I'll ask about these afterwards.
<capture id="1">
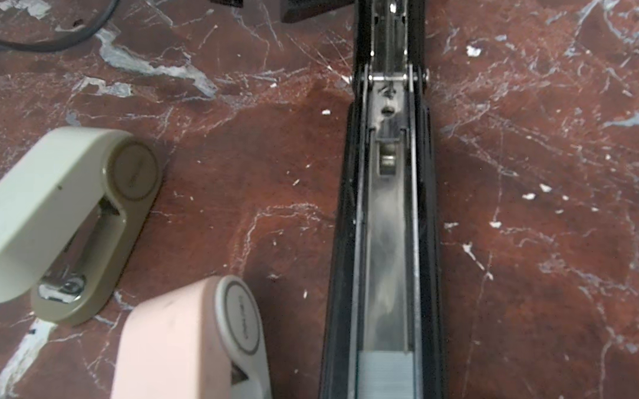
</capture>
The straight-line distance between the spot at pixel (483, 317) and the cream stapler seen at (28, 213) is 138 millimetres.
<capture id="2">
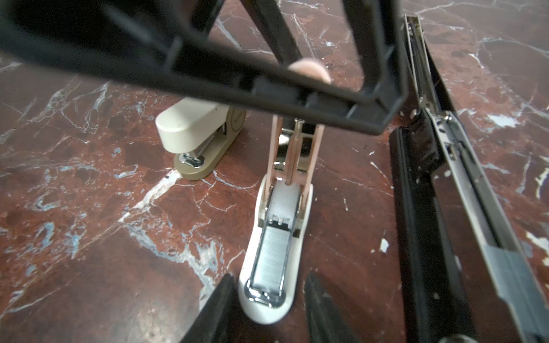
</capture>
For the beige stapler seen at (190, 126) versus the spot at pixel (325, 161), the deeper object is the spot at pixel (325, 161).
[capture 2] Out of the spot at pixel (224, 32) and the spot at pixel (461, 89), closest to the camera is the spot at pixel (461, 89).
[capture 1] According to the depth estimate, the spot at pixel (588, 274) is 107 millimetres from the camera.
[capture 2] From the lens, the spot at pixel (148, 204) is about 125 millimetres away.
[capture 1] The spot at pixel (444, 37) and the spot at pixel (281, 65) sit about 73 millimetres from each other.
